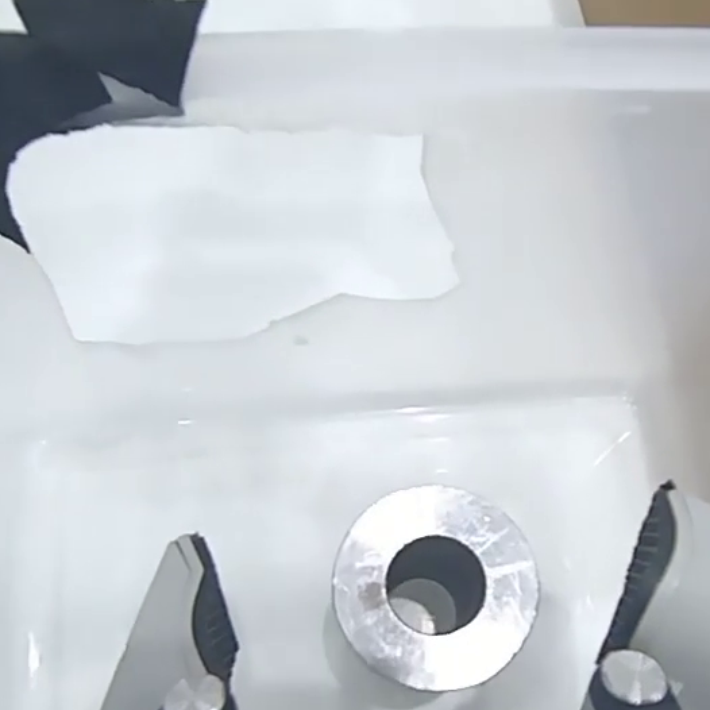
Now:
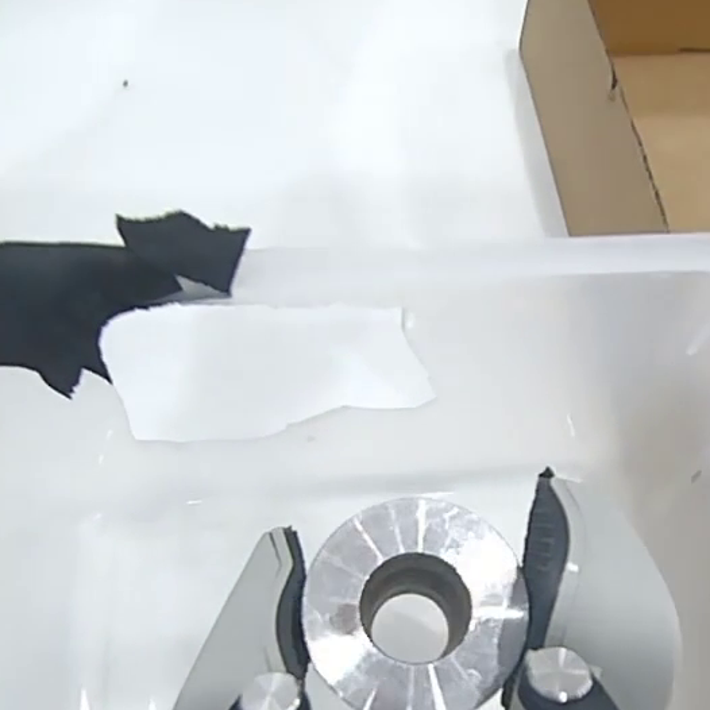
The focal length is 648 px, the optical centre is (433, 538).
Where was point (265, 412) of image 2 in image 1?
[240, 301]
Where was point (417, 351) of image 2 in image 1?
[439, 210]
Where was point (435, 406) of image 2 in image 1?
[456, 297]
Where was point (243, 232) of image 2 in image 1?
[195, 4]
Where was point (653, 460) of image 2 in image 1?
out of view
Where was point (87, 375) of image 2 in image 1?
out of view
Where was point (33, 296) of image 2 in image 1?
out of view
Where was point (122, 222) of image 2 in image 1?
out of view
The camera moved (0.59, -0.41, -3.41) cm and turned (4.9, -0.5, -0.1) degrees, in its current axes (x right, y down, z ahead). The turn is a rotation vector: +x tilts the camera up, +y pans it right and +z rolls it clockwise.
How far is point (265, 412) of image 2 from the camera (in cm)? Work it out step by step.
Match in image 1: (240, 301)
Lens distortion: small
Without the rotation = (240, 301) rotated by (-4.9, 0.5, 0.1) degrees = (252, 362)
Parallax in y = 362 - 412 = -50 px
Pixels from centre = 362 - 538 = -176 px
Depth = (focal length * move down - pixels from centre * move ahead) / parallax = (648 * (-0.41) - (-176) * (-3.41)) / (-50) = (-265.68 - 600.16) / (-50) = -865.84 / (-50) = 17.3 cm
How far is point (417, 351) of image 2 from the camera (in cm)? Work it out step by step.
Match in image 1: (439, 210)
Lens distortion: small
Without the rotation = (439, 210) rotated by (-4.9, 0.5, 0.1) degrees = (445, 277)
Parallax in y = 277 - 351 = -74 px
Pixels from centre = 277 - 538 = -261 px
Depth = (focal length * move down - pixels from centre * move ahead) / parallax = (648 * (-0.41) - (-261) * (-3.41)) / (-74) = (-265.68 - 890.01) / (-74) = -1155.69 / (-74) = 15.6 cm
